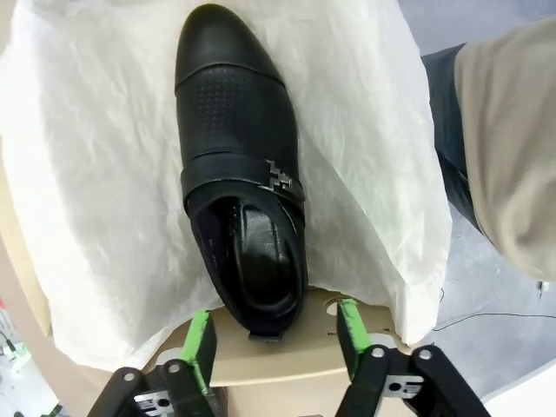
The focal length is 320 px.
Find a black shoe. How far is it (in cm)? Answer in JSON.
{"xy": [241, 187], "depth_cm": 19.3}
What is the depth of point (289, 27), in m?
0.25
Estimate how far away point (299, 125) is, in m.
0.26
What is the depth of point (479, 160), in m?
0.33
